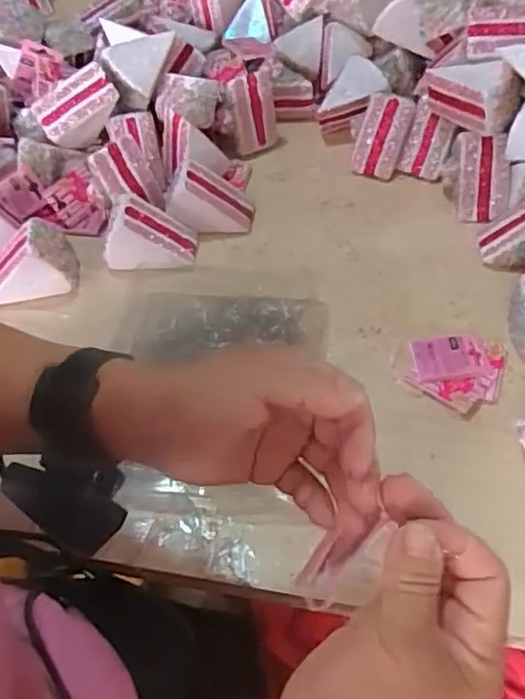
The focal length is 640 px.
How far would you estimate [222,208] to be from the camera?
2.235 ft

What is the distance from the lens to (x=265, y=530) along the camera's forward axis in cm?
49.4

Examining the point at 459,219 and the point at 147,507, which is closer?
the point at 147,507

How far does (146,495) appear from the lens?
0.520 meters

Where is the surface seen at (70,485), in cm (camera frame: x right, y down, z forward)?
(-10.3, 7.3, 34.8)

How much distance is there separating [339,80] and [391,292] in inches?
11.90

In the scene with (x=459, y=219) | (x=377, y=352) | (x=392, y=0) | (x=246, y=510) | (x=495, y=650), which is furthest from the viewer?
(x=392, y=0)

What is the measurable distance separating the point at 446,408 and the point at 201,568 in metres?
0.236

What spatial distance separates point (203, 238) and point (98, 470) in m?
0.399

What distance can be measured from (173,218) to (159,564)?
0.355m

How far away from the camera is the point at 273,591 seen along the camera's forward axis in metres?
0.465

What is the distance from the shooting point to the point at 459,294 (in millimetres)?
618

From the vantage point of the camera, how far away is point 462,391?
54.0 cm

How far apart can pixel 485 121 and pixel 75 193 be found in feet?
1.486

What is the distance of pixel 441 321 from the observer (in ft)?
1.973

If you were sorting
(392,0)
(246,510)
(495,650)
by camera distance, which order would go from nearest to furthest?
(495,650), (246,510), (392,0)

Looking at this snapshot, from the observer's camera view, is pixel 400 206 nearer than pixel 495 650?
No

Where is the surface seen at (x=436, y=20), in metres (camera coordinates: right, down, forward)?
(0.196, -0.371, 0.695)

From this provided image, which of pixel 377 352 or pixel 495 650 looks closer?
pixel 495 650

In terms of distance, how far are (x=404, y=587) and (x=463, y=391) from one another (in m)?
0.298

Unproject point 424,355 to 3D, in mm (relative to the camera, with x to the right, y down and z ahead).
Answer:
(146, 5, 574)

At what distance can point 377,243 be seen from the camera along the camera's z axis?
0.672m

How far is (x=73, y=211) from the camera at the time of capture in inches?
28.35
